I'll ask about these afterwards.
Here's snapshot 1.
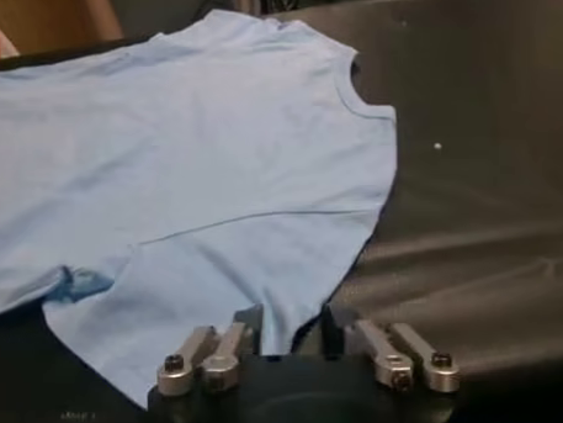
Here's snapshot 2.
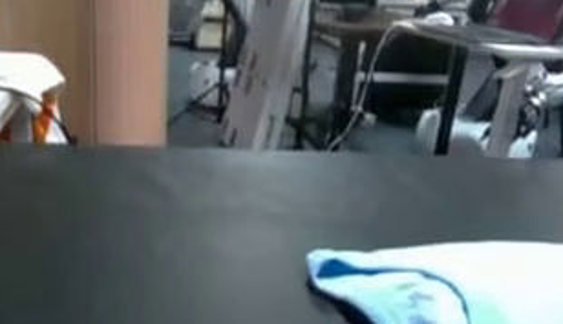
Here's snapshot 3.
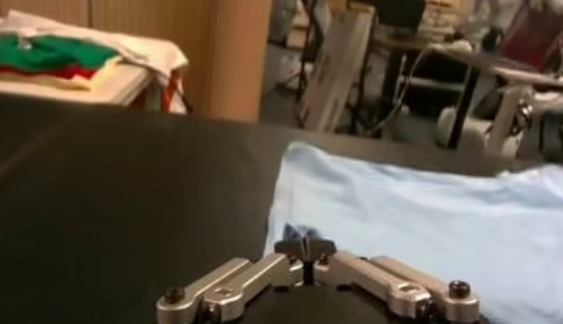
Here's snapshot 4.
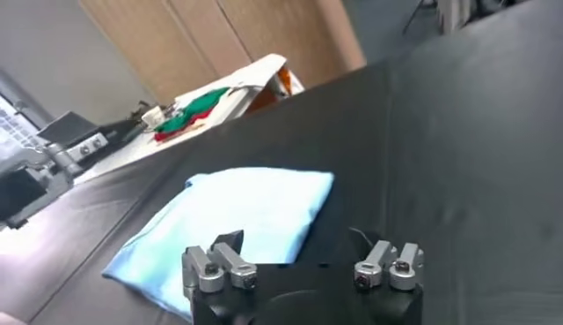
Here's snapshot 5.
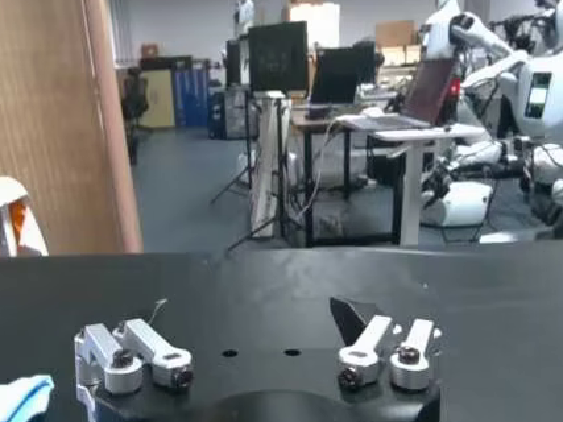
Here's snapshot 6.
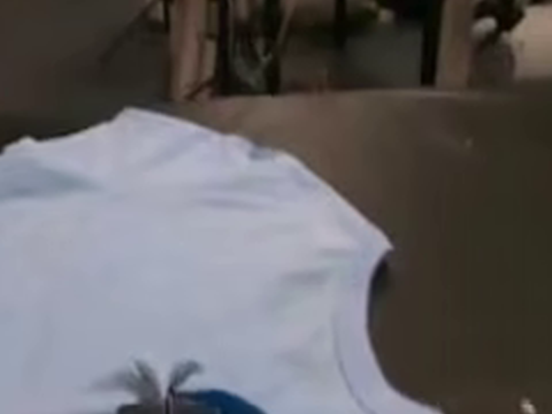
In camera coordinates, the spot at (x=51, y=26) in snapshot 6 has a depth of 394 centimeters.
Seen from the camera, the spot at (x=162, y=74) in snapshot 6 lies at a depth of 324 centimeters.
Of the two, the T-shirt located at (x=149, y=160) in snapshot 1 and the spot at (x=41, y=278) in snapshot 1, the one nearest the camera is the spot at (x=41, y=278) in snapshot 1.
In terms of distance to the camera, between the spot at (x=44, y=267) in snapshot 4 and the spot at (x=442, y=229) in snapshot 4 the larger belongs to the spot at (x=44, y=267) in snapshot 4.
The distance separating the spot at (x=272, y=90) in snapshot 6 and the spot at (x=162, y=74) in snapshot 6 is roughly 101 centimeters.
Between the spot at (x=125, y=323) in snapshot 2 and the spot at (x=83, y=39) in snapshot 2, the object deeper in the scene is the spot at (x=83, y=39) in snapshot 2.
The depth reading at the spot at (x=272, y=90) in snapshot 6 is 237 centimeters.
